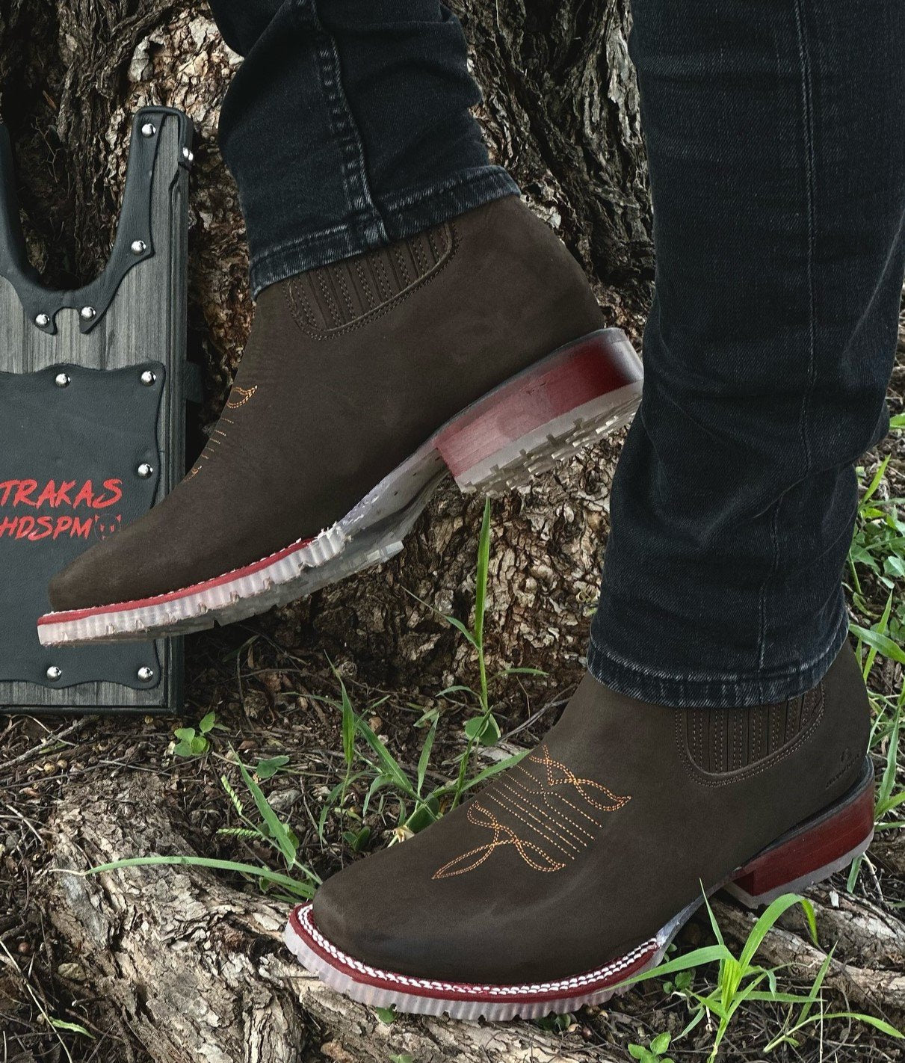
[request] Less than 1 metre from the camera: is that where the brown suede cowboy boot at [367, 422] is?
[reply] Yes
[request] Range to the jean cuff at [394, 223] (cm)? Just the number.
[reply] 66.9
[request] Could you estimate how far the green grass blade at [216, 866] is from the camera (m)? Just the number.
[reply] 0.699
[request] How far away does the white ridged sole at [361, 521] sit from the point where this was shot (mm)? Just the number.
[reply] 691
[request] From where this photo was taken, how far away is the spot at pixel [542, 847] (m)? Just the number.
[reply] 0.662
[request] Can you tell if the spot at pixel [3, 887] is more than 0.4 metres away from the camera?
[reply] Yes
